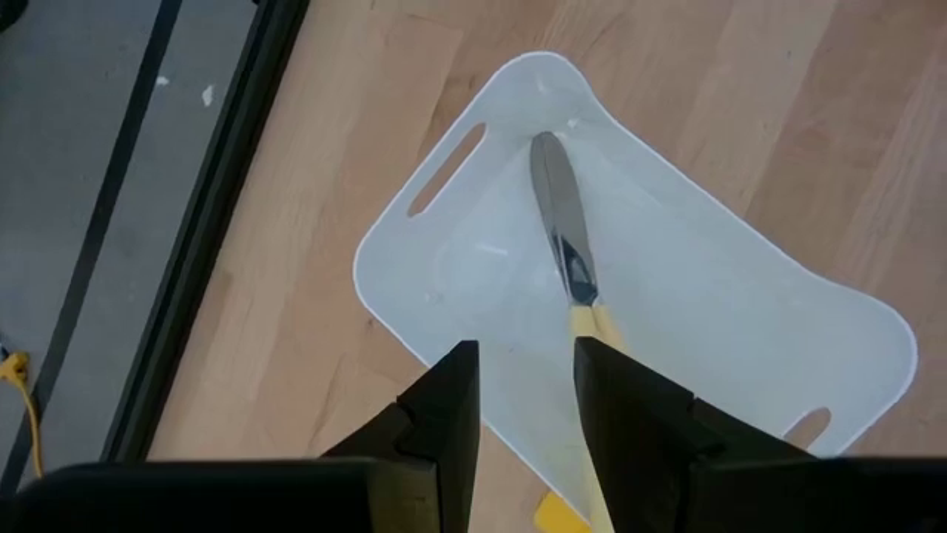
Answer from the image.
Please give the horizontal and the vertical move that line up the jaws with the yellow-handled knife at column 551, row 168.
(A) left: 3.1 cm; up: 1.7 cm
(B) right: 3.1 cm; up: 1.7 cm
-> B
In the direction the gripper is pointing, how far off is the yellow-handled knife at column 551, row 168?
(A) 18.3 cm
(B) 35.6 cm
-> A
